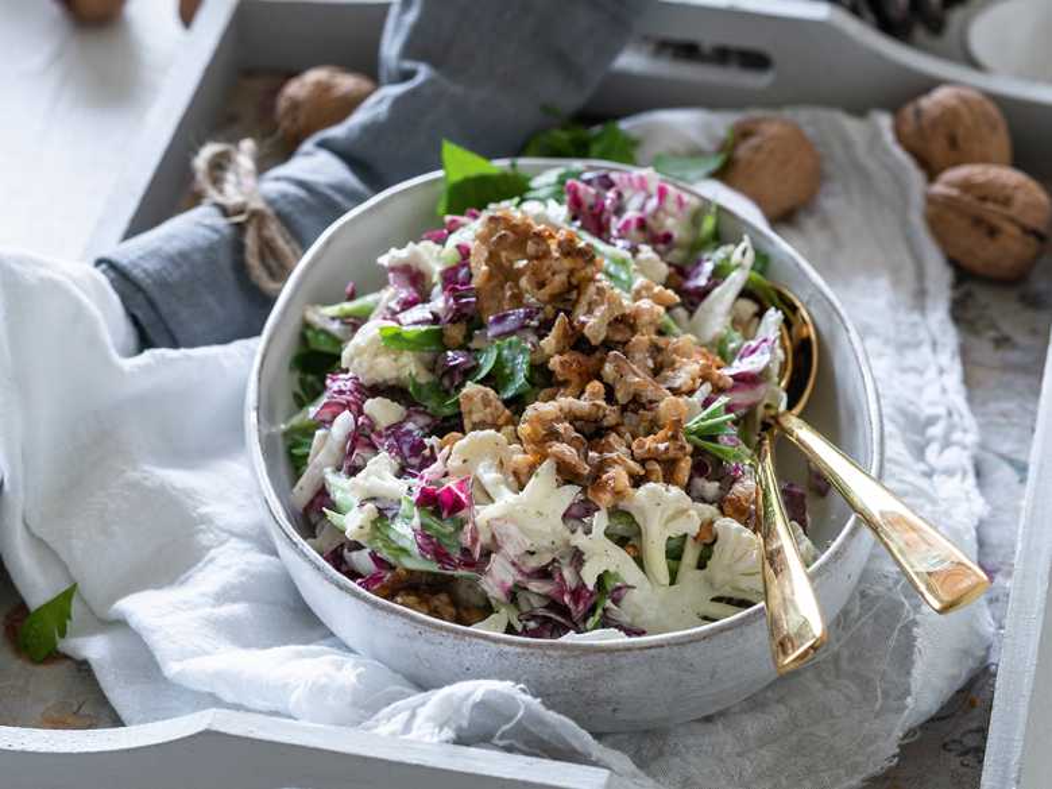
- Estimate the actual length of the twine bow. (in cm)
- 6.0 cm
- Does the white ceramic bowl have a width larger than 50 cm? Yes or no?
- No
